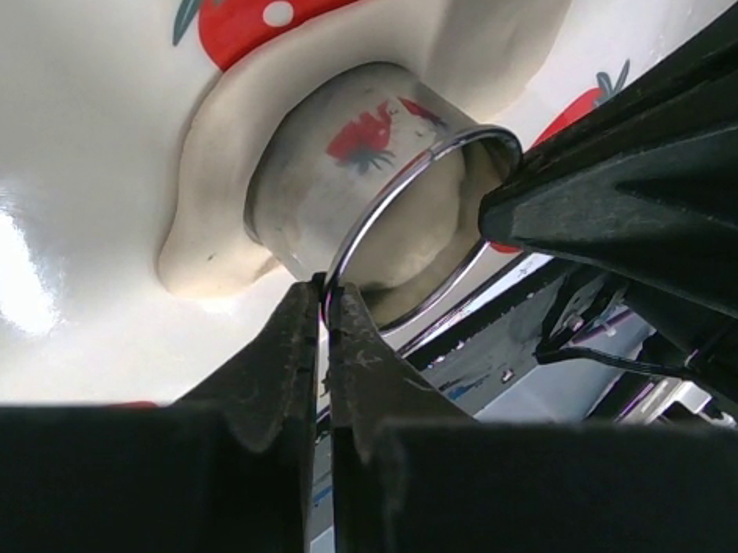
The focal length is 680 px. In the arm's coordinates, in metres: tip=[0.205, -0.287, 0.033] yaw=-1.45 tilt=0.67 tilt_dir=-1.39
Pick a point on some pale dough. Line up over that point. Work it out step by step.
Pale dough: pixel (466, 28)
Spot straight below the gripper: (276, 246)
Gap right in the image: about 0.065 m
Gap up in the image: about 0.029 m
Image right, in the arm's axes = (cos(yaw), sin(yaw)) = (cos(-1.45), sin(-1.45)) = (0.121, -0.993)
Image up, in the arm's axes = (-sin(yaw), cos(yaw)) = (0.993, 0.121)
Move = gap right * image right + gap up * image up = 0.065 * (0.121, -0.993) + 0.029 * (0.993, 0.121) = (0.037, -0.061) m
New position = tip + move = (0.205, -0.287) + (0.037, -0.061) = (0.242, -0.348) m
Length of the move = sqrt(0.037^2 + (-0.061)^2) = 0.071 m
Lined up already (within 0.02 m)? 0.071 >= 0.02, so no
